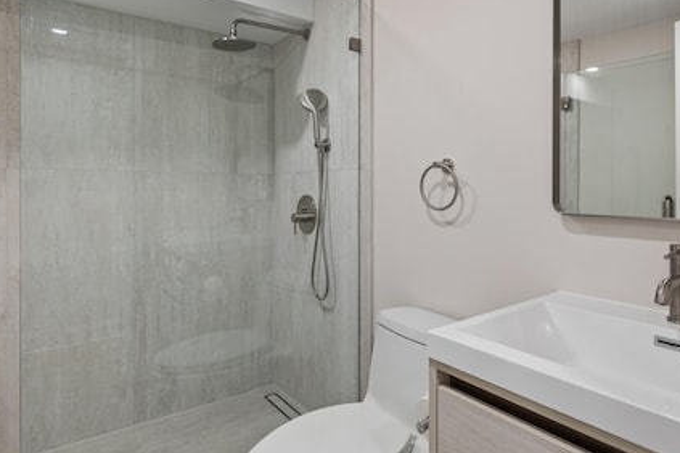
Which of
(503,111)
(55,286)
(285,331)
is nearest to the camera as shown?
(503,111)

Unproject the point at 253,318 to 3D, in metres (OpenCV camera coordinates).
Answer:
(-0.34, 0.37, 1.90)

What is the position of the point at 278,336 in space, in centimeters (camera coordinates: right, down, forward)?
(-25, 46, 197)

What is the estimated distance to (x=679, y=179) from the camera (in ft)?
3.16

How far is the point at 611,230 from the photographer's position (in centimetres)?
110

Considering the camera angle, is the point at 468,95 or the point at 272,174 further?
the point at 272,174

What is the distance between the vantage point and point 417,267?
1723 millimetres

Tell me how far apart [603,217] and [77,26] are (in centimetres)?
171

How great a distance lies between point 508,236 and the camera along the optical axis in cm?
135

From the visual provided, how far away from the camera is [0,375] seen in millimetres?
2125

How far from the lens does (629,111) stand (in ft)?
3.44

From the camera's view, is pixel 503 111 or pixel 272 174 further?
pixel 272 174

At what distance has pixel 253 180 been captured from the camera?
1834mm

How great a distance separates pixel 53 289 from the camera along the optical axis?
5.38 feet

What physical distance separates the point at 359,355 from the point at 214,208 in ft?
2.95

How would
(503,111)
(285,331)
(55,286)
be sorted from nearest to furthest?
1. (503,111)
2. (55,286)
3. (285,331)

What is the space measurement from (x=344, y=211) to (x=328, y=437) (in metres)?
0.90

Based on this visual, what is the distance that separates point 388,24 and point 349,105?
375 millimetres

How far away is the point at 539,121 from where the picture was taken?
4.08 feet

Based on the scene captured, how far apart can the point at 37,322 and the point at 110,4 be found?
3.64 feet

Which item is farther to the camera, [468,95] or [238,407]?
[238,407]

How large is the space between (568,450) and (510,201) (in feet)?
2.60

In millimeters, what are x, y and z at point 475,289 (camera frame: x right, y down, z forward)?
(459, 209, 1478)
